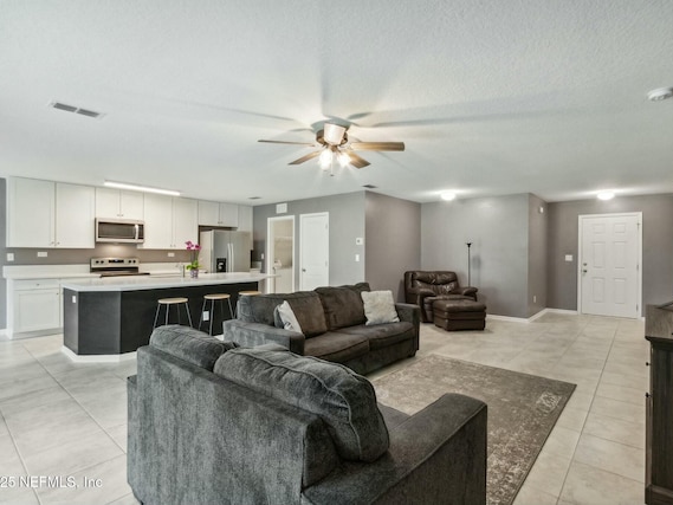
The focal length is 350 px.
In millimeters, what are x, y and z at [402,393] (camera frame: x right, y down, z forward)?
(604, 1272, 3105)

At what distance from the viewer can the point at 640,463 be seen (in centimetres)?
206

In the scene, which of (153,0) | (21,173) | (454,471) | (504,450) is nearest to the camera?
(454,471)

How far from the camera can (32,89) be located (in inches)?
95.9

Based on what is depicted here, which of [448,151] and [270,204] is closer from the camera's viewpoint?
[448,151]

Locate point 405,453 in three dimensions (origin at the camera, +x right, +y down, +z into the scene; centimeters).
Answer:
(22, 64, 109)

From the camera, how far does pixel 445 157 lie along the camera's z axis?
397 centimetres

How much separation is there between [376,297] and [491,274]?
3472 millimetres

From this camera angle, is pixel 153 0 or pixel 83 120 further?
pixel 83 120

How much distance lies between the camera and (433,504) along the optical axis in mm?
1098

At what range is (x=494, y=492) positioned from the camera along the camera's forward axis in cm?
183

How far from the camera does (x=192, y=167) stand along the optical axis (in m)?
4.54

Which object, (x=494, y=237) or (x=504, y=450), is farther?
(x=494, y=237)

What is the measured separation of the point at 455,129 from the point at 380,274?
3.74 metres

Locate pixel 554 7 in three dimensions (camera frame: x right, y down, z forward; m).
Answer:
(0.99, -1.11, 1.53)

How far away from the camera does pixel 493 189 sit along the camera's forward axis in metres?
5.87

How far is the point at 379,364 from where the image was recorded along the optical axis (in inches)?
144

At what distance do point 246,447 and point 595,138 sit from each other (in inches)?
151

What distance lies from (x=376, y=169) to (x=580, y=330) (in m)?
4.28

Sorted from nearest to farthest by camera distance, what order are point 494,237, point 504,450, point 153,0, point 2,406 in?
point 153,0
point 504,450
point 2,406
point 494,237

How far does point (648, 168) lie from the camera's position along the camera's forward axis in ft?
13.9

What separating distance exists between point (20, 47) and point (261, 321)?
2.50m

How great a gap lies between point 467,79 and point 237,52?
141cm
